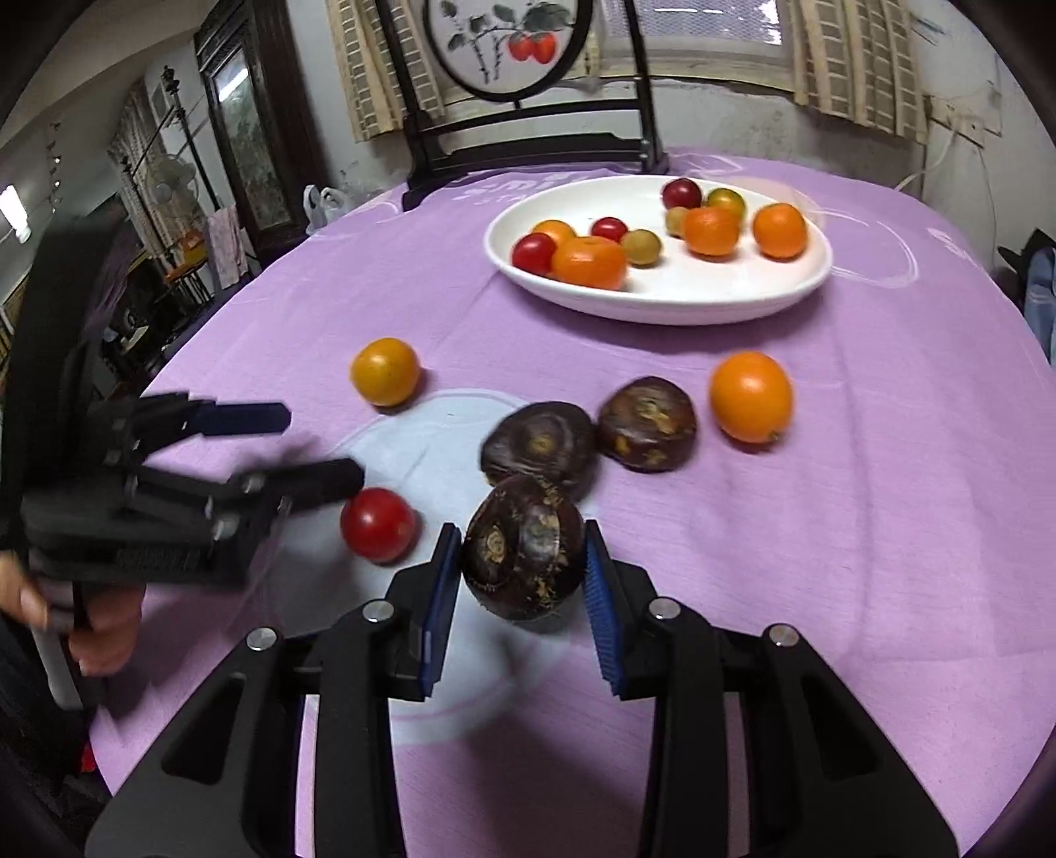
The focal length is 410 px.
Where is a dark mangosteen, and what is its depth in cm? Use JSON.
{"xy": [522, 555], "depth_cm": 10.4}
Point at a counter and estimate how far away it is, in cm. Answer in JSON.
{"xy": [858, 528], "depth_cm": 11.7}
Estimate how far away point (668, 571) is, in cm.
13.1
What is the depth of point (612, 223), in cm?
26.2
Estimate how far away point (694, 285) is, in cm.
23.5
